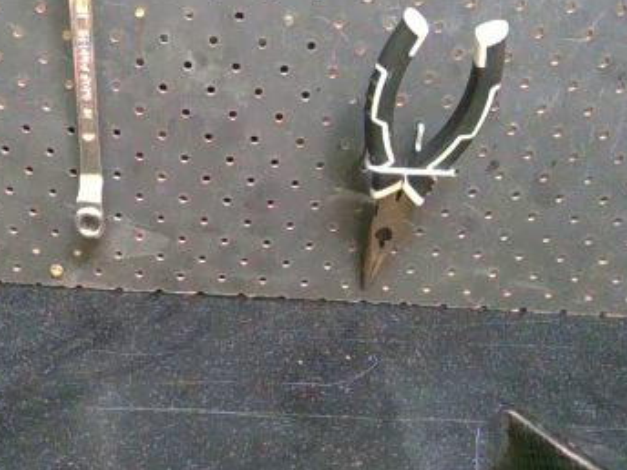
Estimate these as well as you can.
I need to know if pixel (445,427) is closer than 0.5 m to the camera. Yep.
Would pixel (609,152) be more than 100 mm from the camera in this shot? Yep.
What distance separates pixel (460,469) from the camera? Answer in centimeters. Approx. 29.2 cm.
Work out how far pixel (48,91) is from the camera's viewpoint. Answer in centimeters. Approx. 30.2 cm.
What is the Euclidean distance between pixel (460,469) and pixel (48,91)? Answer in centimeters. Approx. 28.2 cm.
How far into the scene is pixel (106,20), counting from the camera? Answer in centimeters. Approx. 29.1 cm.
